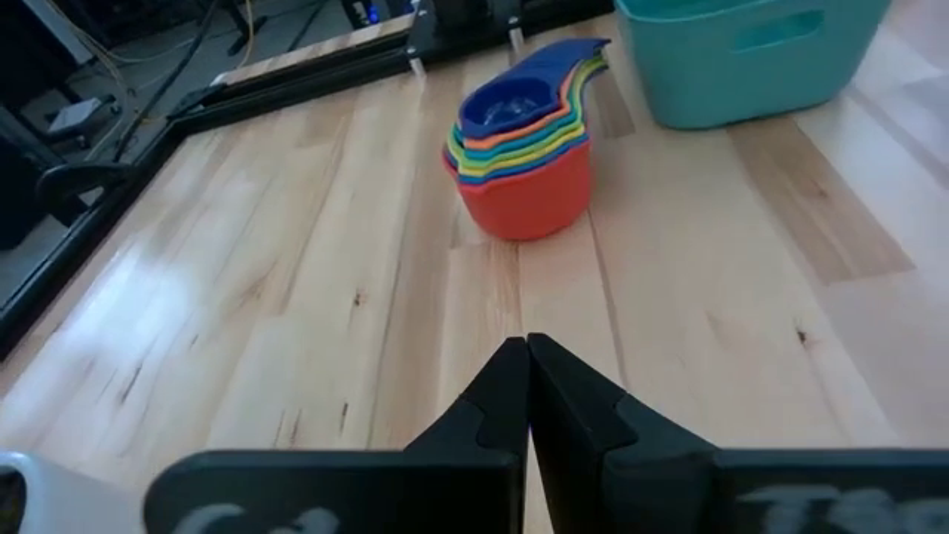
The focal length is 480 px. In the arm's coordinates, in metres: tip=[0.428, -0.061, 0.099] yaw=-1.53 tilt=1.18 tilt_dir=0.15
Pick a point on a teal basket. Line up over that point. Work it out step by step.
Teal basket: at (743, 60)
Spot straight below the gripper: (580, 518)
Error right in the picture ≈ 0.129 m
Error up in the picture ≈ 0.205 m
Picture right, in the arm's axes = (cos(yaw), sin(yaw)) = (cos(-1.53), sin(-1.53)) = (0.041, -0.999)
Picture up, in the arm's axes = (-sin(yaw), cos(yaw)) = (0.999, 0.041)
Move = error right × picture right + error up × picture up = 0.129 × (0.041, -0.999) + 0.205 × (0.999, 0.041) = (0.210, -0.120) m
Goal = tip + move = (0.428, -0.061) + (0.210, -0.120) = (0.638, -0.181) m
Length of the move = √(0.210² + (-0.120)²) = 0.242 m
Lined up to begin with (within 0.02 m)? 0.242 ≥ 0.02, so no
